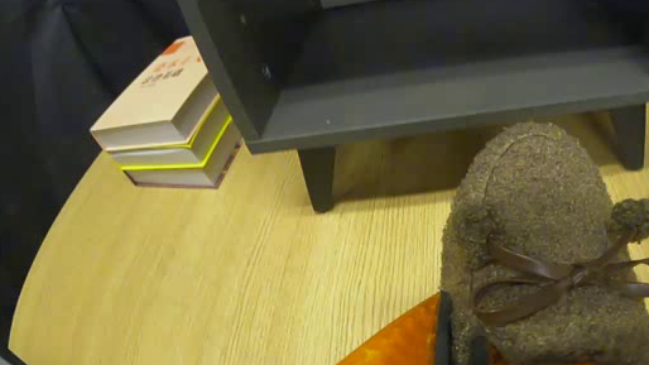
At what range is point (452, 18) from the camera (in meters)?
0.406

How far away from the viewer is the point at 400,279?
341 millimetres

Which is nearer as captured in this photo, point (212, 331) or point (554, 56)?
point (554, 56)

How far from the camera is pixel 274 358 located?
31.8cm

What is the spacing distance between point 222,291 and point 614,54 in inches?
17.60

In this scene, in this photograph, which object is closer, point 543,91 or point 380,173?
point 543,91

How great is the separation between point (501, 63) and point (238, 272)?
33.6 cm

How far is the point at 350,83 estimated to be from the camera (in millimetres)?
358

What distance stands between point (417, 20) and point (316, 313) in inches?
14.23

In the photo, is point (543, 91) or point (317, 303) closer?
point (543, 91)

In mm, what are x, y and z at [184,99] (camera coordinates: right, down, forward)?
(-167, -102, 456)

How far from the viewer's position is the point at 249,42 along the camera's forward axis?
0.321 metres

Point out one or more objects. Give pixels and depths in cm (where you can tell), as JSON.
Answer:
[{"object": "wooden floor", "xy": [206, 278], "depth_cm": 40.8}, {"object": "brown fuzzy shoe", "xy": [549, 253]}]

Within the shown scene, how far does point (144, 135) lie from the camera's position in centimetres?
46.8

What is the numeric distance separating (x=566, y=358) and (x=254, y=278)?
1.092 ft

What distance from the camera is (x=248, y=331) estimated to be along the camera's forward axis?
34.6 cm

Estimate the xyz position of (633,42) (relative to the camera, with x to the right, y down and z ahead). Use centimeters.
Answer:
(28.3, -14.9, 28.6)

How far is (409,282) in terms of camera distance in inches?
13.25
